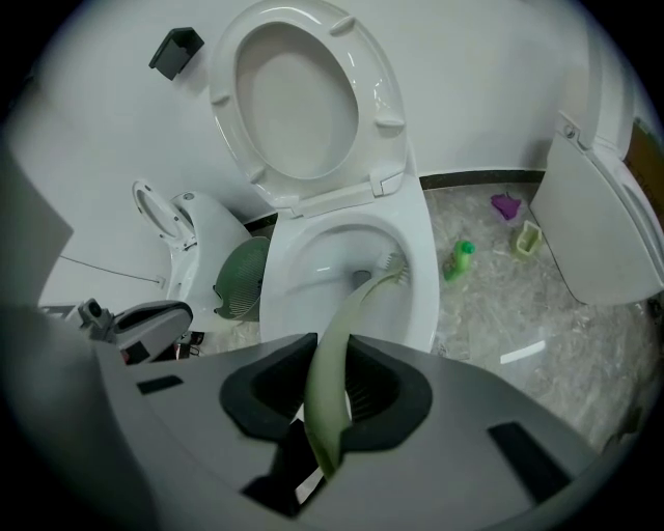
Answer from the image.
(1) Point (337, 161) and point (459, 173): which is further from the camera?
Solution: point (459, 173)
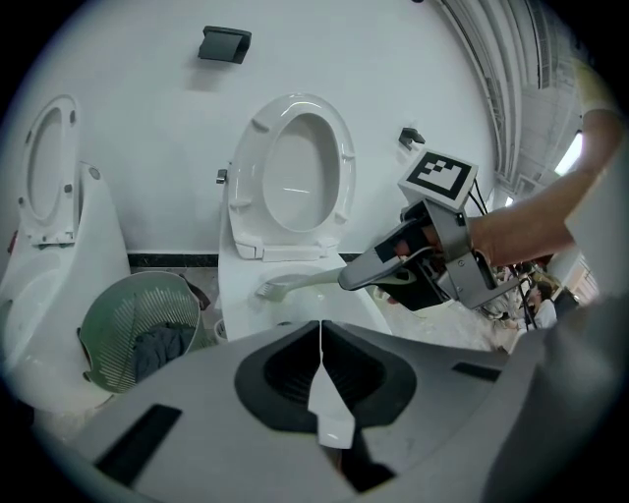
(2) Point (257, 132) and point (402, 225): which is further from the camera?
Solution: point (257, 132)
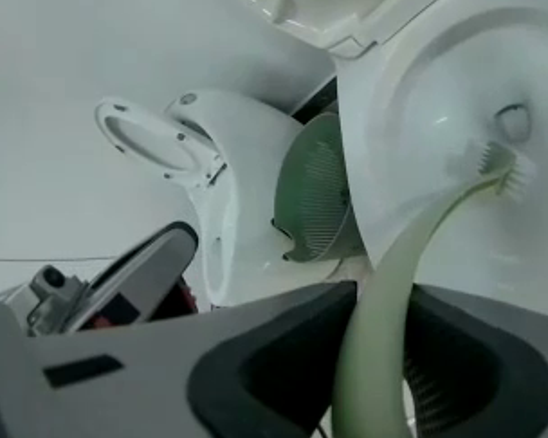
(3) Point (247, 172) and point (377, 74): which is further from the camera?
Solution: point (247, 172)
